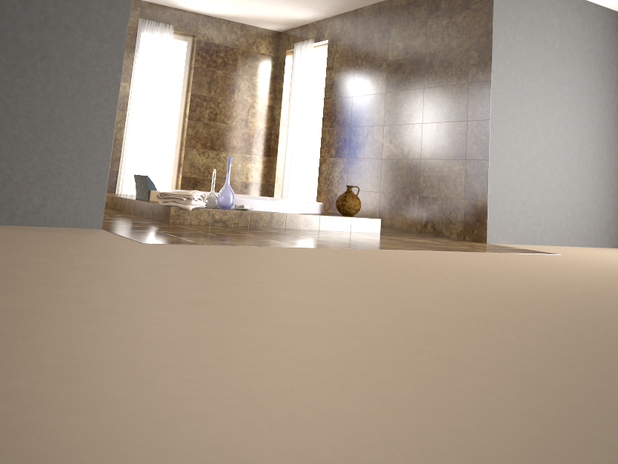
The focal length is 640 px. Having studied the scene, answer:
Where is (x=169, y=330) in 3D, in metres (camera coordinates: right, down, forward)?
(-0.31, 0.21, 1.53)

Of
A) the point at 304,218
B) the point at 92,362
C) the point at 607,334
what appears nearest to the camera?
the point at 92,362

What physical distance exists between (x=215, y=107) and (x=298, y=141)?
121 centimetres

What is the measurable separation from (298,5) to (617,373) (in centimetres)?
656

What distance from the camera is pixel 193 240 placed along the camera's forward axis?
12.0 ft

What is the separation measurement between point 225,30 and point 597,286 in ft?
20.8

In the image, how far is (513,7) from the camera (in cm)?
576

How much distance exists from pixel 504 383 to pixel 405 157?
17.6 ft

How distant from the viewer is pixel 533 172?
238 inches

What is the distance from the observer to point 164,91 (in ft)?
25.9

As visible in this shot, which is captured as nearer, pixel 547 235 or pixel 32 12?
pixel 32 12

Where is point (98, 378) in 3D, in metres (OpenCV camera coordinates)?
(-0.35, 0.24, 1.15)

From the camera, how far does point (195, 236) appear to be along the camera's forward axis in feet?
13.0

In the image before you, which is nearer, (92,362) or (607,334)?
(92,362)

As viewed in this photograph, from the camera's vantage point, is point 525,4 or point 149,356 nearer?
point 149,356

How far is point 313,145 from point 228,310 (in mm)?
7082

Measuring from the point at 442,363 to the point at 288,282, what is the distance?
102 cm

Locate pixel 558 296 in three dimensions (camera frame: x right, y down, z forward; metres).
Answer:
(1.00, 0.24, 2.73)

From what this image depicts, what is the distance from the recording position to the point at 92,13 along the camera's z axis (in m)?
3.67

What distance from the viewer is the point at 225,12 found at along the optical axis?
7.87 m

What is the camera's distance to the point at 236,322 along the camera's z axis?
168 centimetres

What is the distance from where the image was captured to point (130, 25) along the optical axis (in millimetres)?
7548

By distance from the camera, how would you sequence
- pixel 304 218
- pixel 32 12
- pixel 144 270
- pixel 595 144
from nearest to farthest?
pixel 144 270
pixel 32 12
pixel 304 218
pixel 595 144
